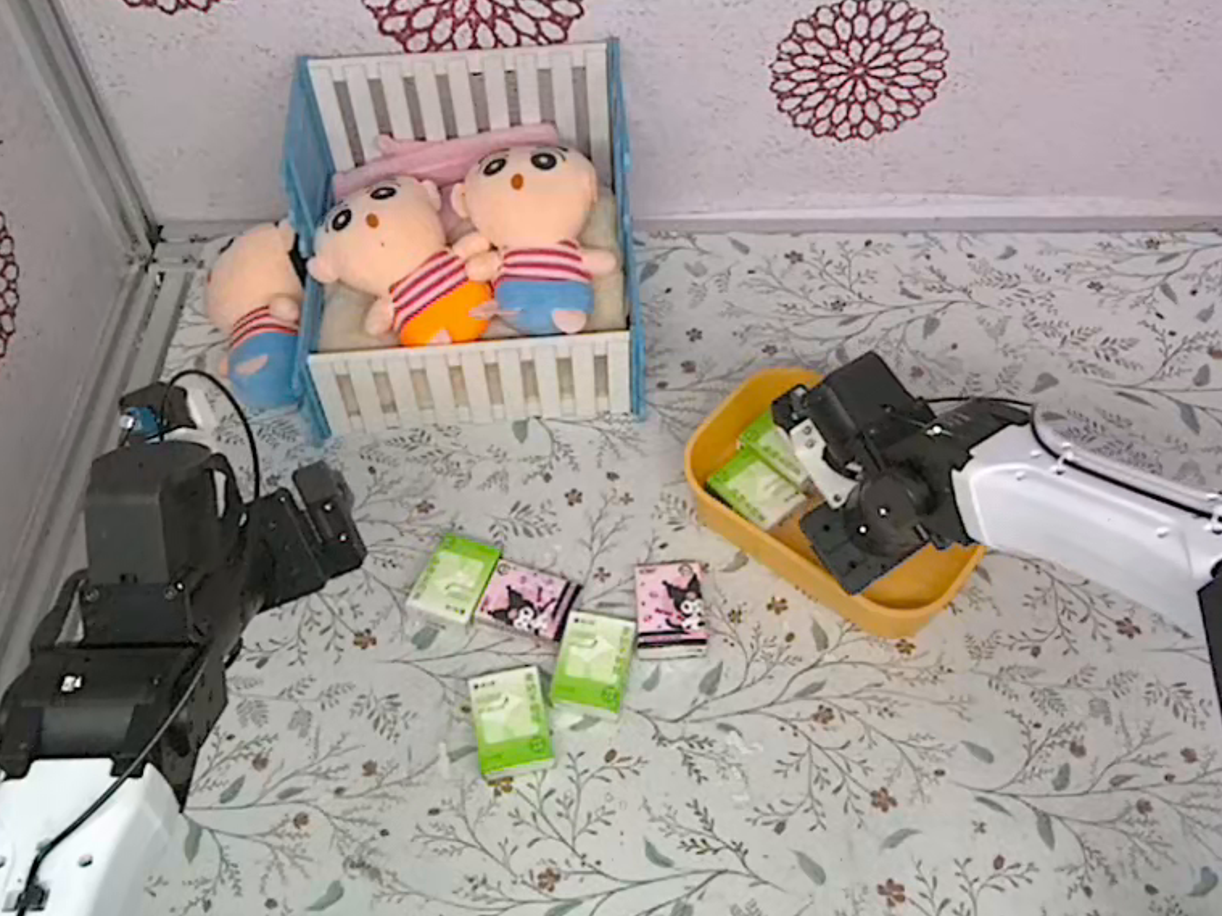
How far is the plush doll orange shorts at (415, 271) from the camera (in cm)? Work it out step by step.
Actual size ≈ 17.0 cm
Edges: (346, 202), (484, 340)
Size in pixels = √((484 − 346)² + (340 − 202)²) = 195 px
Focal length ≈ 1200 px
Distance from the camera = focal length × actual size / size in pixels = 1200 × 17.0 / 195 = 104.6 cm
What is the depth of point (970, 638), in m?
0.954
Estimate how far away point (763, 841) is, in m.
0.855
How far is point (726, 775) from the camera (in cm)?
88.6
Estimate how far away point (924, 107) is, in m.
1.197
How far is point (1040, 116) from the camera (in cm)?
120.1
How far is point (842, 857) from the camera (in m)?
0.846
